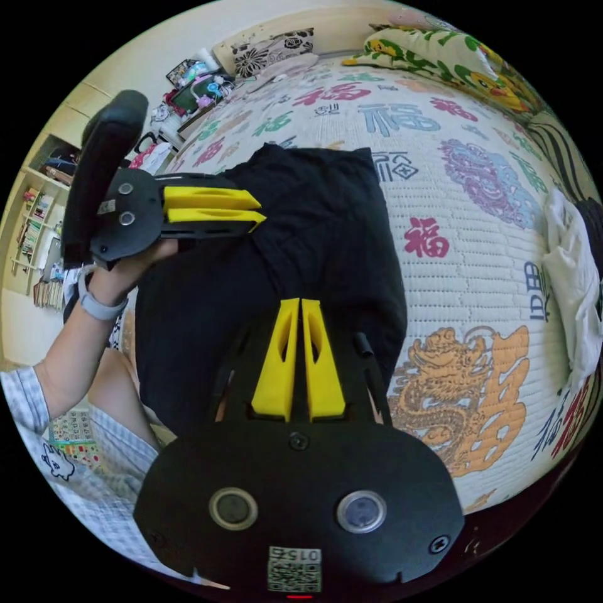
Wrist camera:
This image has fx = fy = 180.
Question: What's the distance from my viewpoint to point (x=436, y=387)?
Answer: approximately 0.112 m

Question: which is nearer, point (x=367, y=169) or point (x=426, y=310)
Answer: point (x=426, y=310)

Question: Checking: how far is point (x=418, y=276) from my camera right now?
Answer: approximately 0.134 m

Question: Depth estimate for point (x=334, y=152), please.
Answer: approximately 0.183 m

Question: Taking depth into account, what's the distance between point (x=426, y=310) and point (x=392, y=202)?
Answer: approximately 0.116 m

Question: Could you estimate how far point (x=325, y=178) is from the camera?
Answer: approximately 0.176 m

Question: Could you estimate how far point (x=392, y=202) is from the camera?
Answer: approximately 0.152 m

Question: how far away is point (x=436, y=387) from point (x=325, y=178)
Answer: approximately 0.244 m

